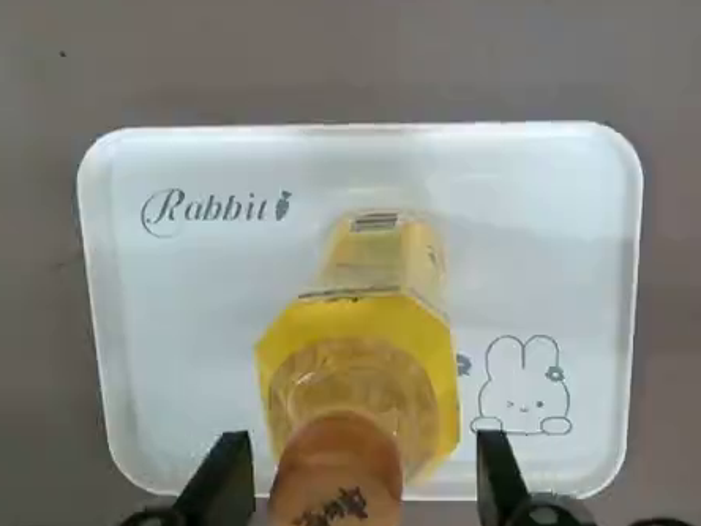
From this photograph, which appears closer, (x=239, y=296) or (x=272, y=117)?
(x=272, y=117)

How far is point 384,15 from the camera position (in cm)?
31.3

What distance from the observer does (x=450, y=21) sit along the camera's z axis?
12.16 inches

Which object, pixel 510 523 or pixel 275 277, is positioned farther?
pixel 275 277

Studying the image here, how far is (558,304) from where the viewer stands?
33.5 centimetres

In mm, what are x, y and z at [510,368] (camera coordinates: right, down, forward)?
(93, 61, 349)

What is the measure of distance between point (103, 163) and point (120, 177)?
0.039 ft

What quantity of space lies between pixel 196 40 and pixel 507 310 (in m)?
0.23

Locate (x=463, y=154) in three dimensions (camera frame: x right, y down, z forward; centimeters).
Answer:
(6.1, -5.8, 32.1)

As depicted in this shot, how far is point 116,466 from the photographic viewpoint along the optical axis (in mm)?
398

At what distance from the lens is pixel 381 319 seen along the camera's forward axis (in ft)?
0.57

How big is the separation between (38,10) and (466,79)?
0.23m

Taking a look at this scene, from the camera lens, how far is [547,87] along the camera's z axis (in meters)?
0.31

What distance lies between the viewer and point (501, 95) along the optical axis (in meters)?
0.31

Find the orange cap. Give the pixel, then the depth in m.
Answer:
(338, 506), 0.135 m

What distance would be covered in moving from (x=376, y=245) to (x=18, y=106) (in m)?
0.23

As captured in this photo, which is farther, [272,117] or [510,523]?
[272,117]

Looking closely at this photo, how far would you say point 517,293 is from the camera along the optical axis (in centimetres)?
33.7
